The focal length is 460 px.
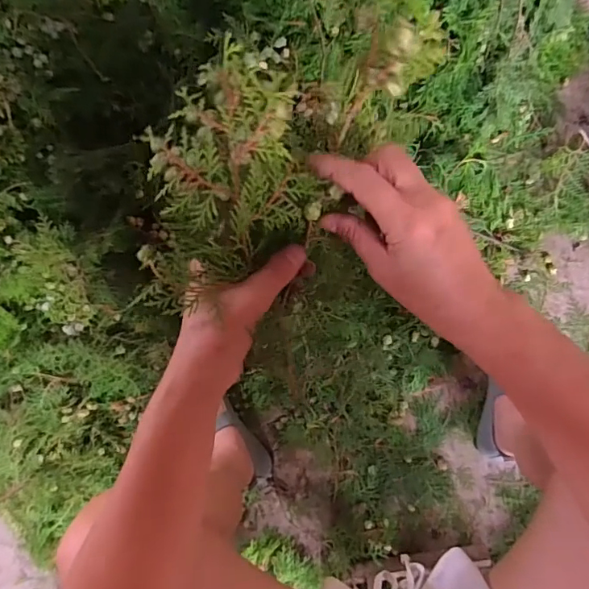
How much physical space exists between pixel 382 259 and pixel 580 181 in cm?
63.0

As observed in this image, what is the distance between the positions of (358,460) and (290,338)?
9.28 inches

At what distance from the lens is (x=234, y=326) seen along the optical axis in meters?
0.296

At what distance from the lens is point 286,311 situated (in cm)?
77.5

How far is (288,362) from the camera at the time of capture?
78.8 centimetres

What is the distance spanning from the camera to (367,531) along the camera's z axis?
2.349ft

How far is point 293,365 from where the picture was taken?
0.787 metres

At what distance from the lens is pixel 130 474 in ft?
0.969

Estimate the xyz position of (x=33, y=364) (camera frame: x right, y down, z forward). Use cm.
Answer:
(-42.4, 11.9, 76.2)

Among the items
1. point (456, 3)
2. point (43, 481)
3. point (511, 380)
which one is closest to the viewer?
point (511, 380)

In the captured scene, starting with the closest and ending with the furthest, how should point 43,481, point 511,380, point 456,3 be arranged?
point 511,380 → point 456,3 → point 43,481

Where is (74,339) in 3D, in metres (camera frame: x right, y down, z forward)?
(-0.359, 0.078, 0.767)

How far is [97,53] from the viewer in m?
0.749

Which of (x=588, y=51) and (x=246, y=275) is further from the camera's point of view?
(x=588, y=51)

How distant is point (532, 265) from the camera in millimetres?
756

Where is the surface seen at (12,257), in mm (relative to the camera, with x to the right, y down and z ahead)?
(-423, -51, 721)

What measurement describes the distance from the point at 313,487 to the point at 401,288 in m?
0.576

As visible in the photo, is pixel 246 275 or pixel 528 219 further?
pixel 528 219

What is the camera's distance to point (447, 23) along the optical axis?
0.662 metres

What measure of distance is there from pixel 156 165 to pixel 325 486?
0.630 m

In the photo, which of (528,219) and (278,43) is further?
(528,219)

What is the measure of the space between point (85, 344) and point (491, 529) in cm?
72.9

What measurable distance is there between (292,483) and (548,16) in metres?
0.838
